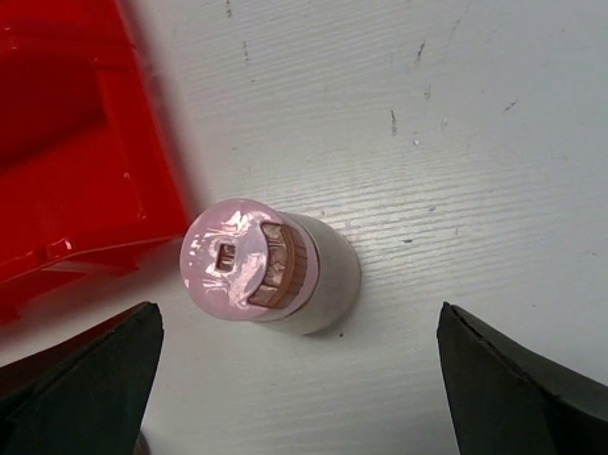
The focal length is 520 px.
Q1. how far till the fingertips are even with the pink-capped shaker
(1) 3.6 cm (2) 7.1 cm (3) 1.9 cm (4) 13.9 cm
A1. (1)

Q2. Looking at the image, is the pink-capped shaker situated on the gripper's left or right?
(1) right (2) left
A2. (2)

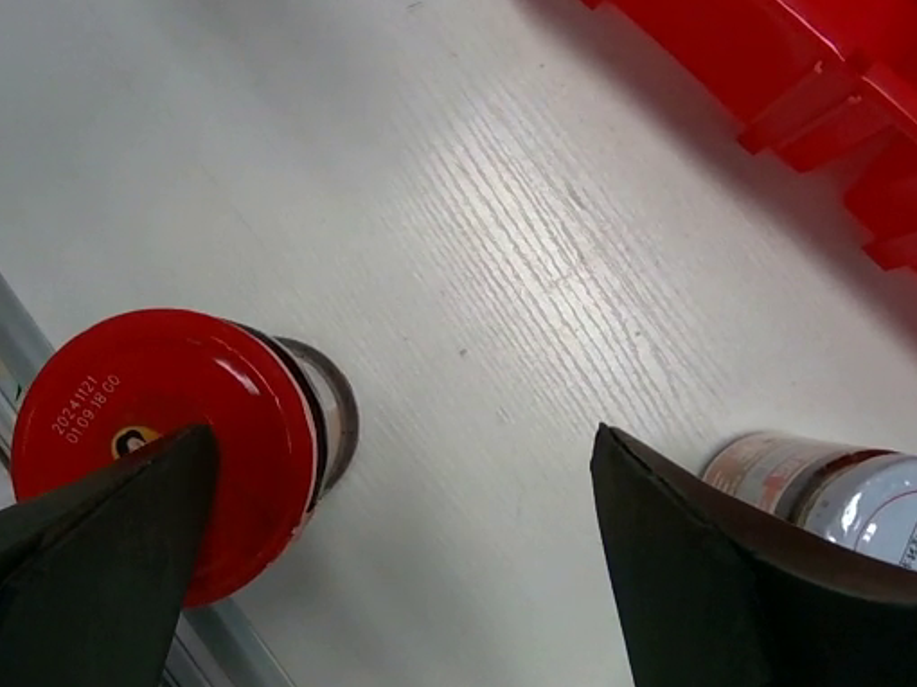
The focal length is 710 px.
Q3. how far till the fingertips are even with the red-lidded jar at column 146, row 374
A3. 1.1 cm

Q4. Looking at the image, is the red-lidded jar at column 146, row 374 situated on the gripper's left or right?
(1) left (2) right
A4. (1)

